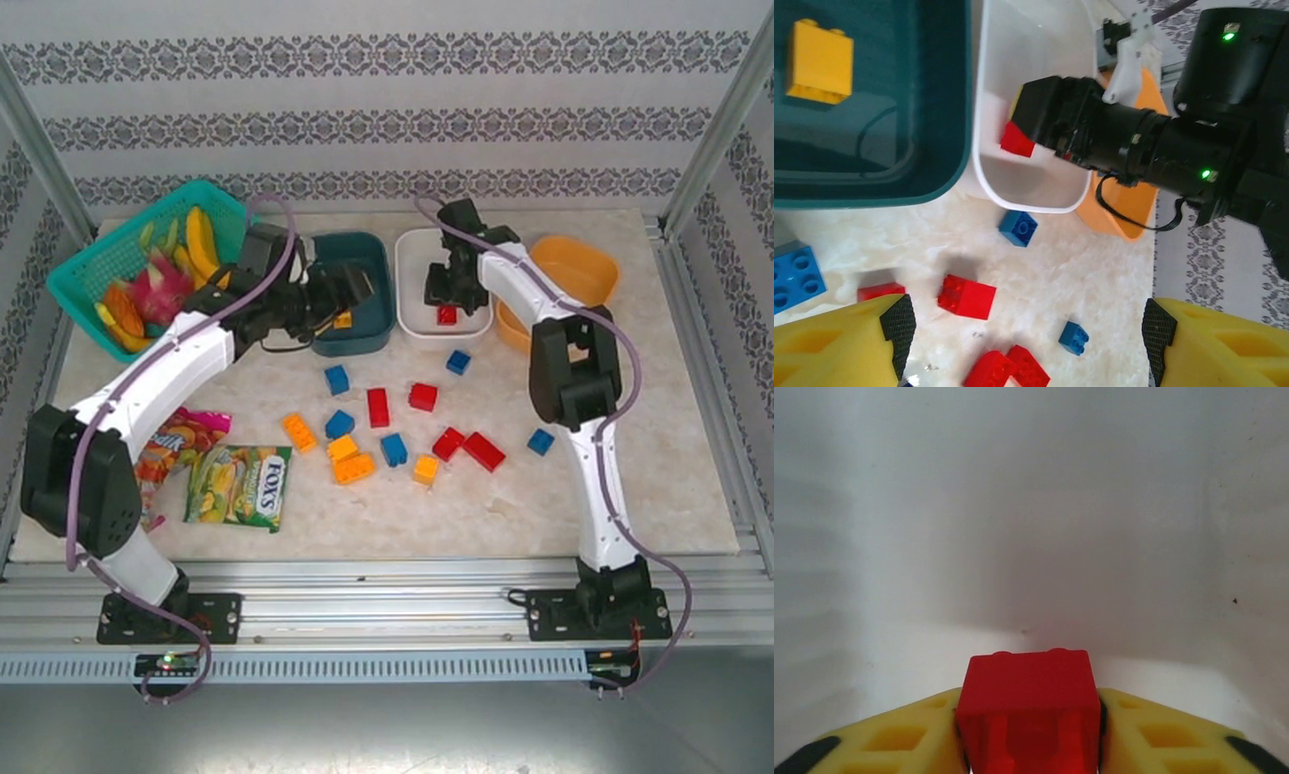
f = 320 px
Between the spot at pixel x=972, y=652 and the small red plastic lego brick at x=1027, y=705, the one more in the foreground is the small red plastic lego brick at x=1027, y=705.
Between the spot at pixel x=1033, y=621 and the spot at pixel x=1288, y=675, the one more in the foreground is the spot at pixel x=1288, y=675.
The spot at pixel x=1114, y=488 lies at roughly 105 millimetres from the camera.
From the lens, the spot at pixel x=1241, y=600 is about 98 millimetres away.
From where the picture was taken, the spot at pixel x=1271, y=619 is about 88 millimetres away.
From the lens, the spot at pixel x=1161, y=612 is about 106 millimetres away.
